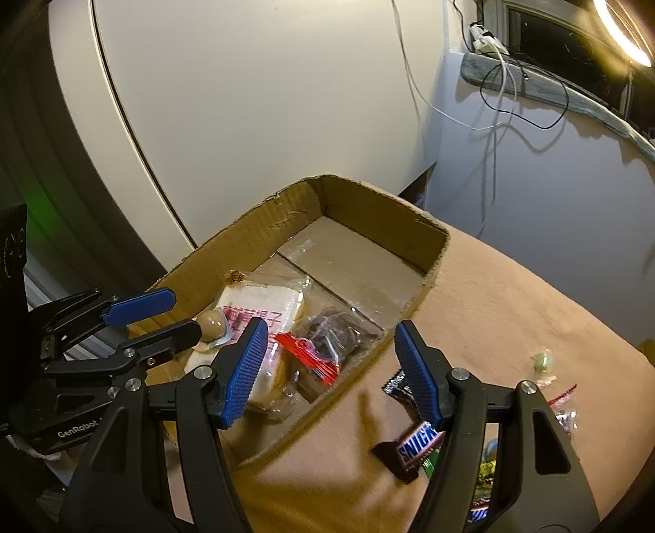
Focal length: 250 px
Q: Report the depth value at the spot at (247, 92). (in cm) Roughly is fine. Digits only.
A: 20
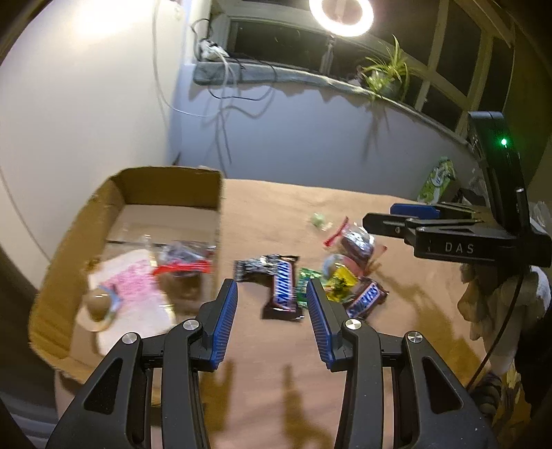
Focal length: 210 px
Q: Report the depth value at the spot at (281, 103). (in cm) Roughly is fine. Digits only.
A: 60
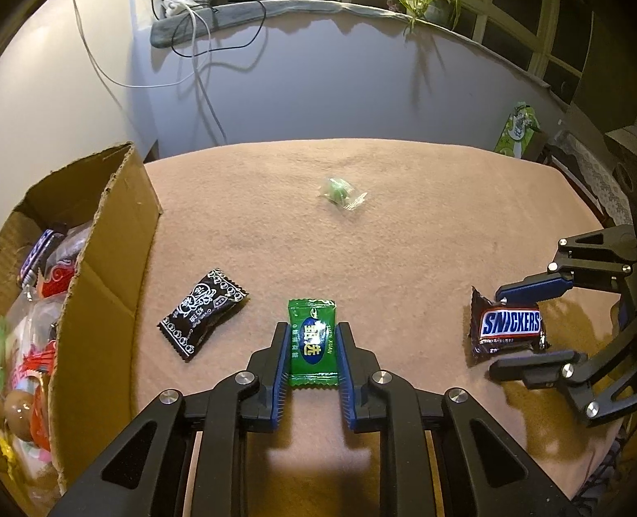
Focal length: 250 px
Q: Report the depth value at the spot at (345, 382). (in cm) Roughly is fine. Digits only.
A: 8
